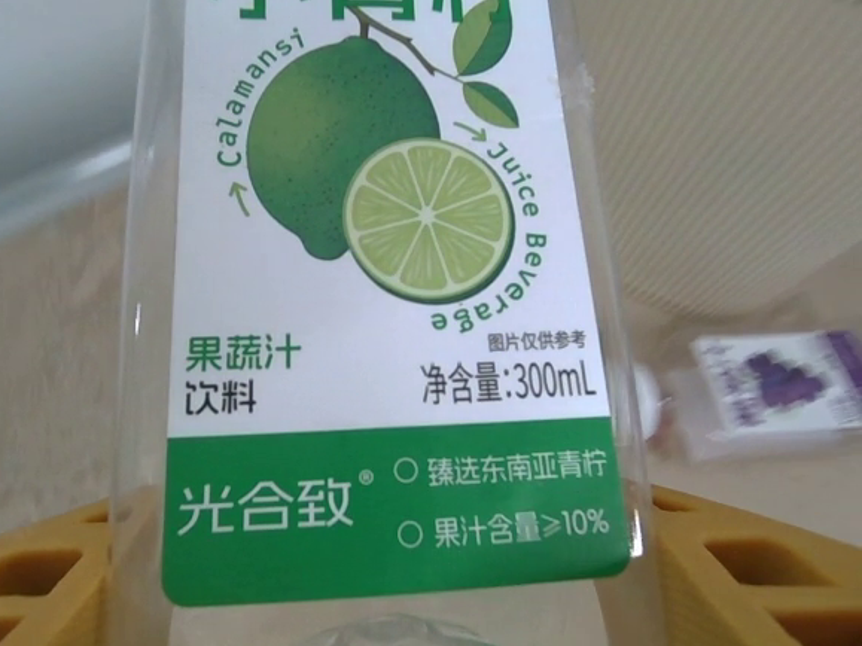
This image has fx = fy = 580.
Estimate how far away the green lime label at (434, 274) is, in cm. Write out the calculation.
Real size ~ 5.1 cm
Endpoints: (176, 274), (587, 274)
Size in pixels = 587 - 176 = 411 px
Depth = focal length * real size / size in pixels = 580 * 5.1 / 411 = 7.2 cm
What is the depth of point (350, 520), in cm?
6.3
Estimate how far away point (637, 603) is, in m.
0.077
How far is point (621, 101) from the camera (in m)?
0.265
